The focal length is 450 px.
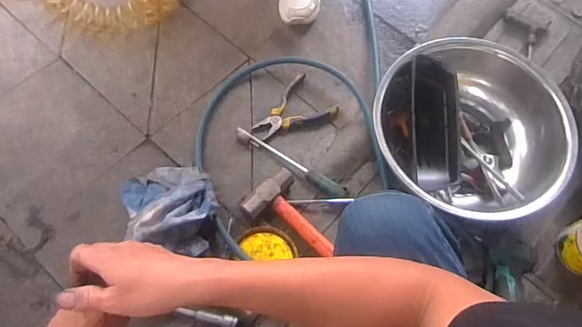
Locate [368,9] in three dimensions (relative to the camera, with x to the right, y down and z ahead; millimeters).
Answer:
(185, -367, 1064)

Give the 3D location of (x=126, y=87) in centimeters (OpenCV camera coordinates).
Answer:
(-35.5, -16.4, 96.5)

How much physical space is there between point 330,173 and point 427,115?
0.781 ft

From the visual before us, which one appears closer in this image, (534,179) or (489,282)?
(489,282)

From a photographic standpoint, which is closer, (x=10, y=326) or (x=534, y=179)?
(x=10, y=326)

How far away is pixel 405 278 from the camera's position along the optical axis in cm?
40.6

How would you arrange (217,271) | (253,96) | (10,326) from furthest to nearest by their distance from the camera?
(253,96) > (10,326) > (217,271)

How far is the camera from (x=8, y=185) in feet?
2.735

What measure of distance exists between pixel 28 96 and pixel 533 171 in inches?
41.19

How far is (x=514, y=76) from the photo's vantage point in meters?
0.872

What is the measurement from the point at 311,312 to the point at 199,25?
0.828 meters

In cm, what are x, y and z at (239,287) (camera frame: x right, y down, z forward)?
(-4.7, 11.4, 41.1)

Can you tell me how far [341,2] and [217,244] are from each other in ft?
2.195

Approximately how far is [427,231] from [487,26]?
0.781 m

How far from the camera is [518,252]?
2.728 ft

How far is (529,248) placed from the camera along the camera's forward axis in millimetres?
842

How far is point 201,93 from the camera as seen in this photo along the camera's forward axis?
98.1 cm

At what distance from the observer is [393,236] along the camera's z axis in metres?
0.481

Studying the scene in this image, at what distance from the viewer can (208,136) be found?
930 mm

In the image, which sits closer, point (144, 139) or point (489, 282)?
point (489, 282)

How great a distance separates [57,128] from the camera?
35.64 inches

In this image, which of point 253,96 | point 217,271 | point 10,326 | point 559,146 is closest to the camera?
point 217,271

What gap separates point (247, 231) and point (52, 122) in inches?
18.22
